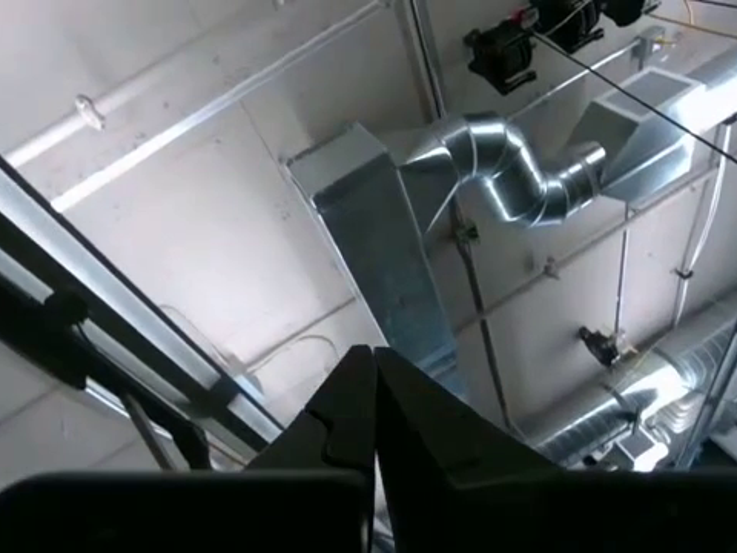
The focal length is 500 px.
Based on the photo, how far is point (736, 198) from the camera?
9.189 feet

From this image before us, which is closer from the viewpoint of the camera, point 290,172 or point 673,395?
point 290,172

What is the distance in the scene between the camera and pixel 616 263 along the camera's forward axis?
110.00 inches

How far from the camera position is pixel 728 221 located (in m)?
2.913

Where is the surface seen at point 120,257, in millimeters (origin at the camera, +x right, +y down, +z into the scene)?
(-770, -60, 1485)

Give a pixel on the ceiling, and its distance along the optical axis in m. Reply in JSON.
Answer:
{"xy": [238, 231], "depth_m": 1.621}

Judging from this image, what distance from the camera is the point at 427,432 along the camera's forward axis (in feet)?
0.224

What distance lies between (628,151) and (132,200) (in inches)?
64.37

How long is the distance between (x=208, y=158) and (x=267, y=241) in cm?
36.8

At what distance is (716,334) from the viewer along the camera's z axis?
137.19 inches

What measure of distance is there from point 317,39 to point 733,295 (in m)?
3.459

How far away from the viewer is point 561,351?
316.4cm

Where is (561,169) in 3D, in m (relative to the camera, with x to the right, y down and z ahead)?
(0.670, -0.374, 1.801)

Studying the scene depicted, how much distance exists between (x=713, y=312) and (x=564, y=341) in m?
1.232

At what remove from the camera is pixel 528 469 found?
2.26 inches

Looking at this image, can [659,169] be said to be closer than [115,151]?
No

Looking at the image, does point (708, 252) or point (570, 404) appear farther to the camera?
point (570, 404)

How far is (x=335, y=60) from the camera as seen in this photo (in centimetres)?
143.4
